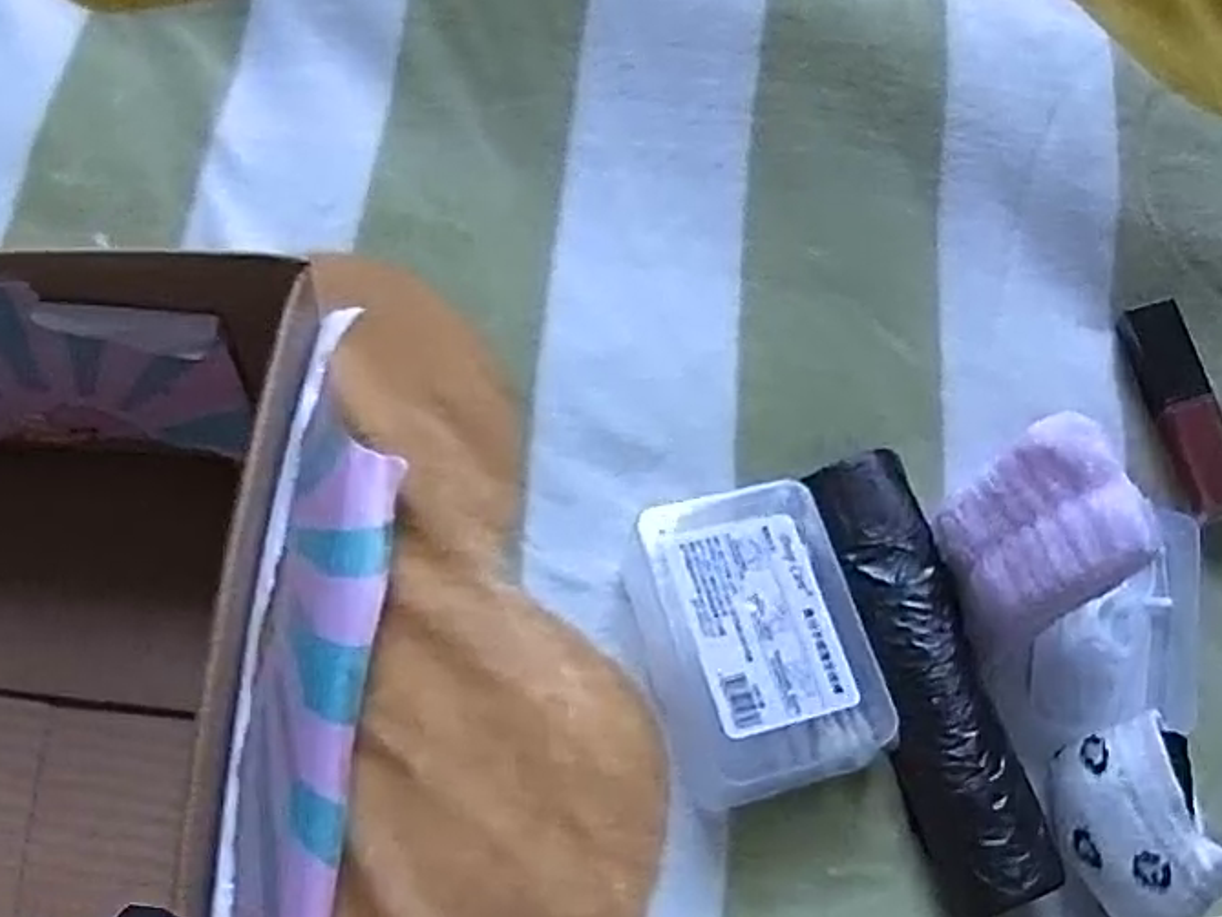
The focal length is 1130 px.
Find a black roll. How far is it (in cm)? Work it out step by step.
Position in the image: (937, 684)
Edges: (842, 460), (1011, 910)
Size in the image = √((1011 − 842)² + (910 − 460)²) = 481 px
Physical size ≈ 14.7 cm
Distance = focal length × physical size / size in the image = 1130 × 14.7 / 481 = 34.5 cm
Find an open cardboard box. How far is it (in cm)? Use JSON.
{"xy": [30, 748], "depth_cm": 30.0}
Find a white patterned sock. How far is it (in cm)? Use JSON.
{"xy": [1138, 830], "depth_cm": 30.8}
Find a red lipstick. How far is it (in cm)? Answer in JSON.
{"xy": [1184, 410], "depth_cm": 37.1}
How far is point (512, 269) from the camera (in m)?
0.38
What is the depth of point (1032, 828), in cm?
32.1
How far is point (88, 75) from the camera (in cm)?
36.1
